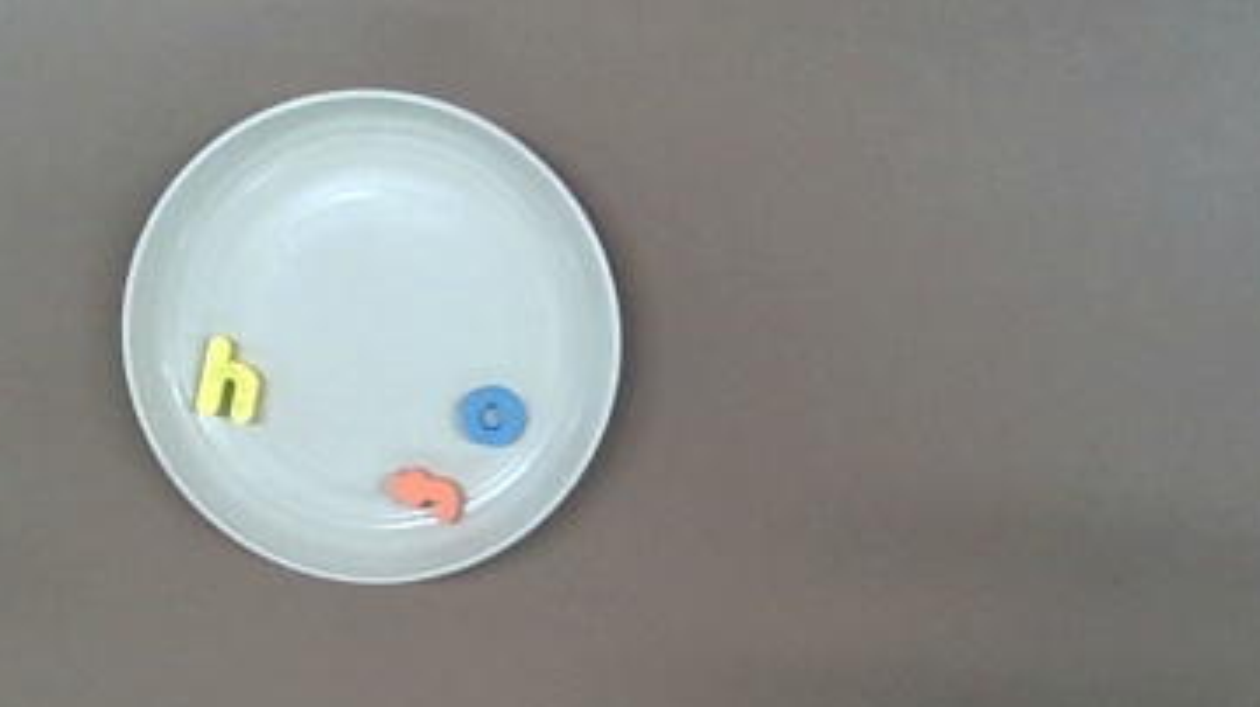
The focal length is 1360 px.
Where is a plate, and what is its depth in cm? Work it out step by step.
Location: (372, 295)
Opposite edges: (124, 337), (617, 337)
Apparent span = 617 - 124 = 493 px
True span: about 19.8 cm
Depth = focal length * true span / apparent span = 1360 * 19.8 / 493 = 54.6 cm
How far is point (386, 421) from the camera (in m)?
0.566
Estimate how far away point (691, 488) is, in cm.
57.1
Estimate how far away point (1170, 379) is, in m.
0.554
